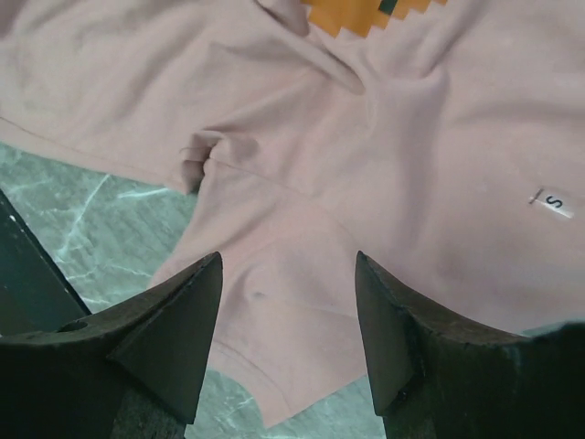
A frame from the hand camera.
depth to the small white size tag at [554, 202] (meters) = 0.189
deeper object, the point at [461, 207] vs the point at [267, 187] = point at [267, 187]
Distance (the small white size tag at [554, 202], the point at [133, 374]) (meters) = 0.209
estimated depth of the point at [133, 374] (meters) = 0.071
